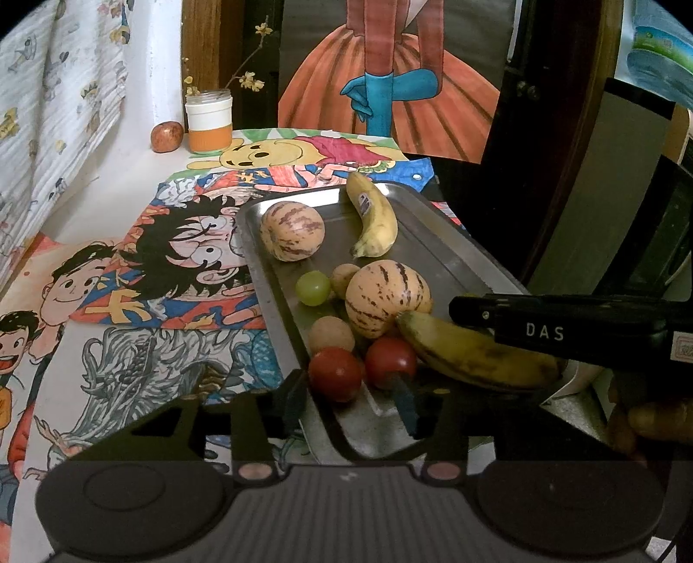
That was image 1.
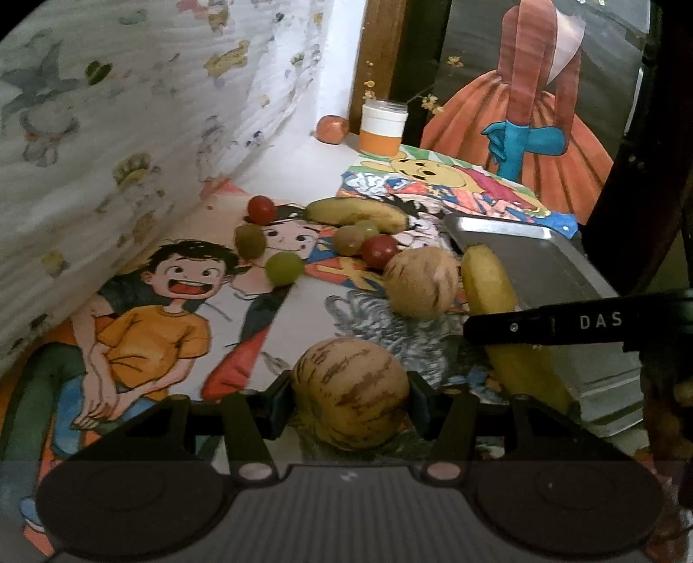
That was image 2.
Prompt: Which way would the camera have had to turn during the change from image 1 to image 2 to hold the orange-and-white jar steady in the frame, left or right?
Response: Right.

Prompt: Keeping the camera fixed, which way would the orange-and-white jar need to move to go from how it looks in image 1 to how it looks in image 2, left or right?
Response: Right.

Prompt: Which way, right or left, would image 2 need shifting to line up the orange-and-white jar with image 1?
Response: Left.

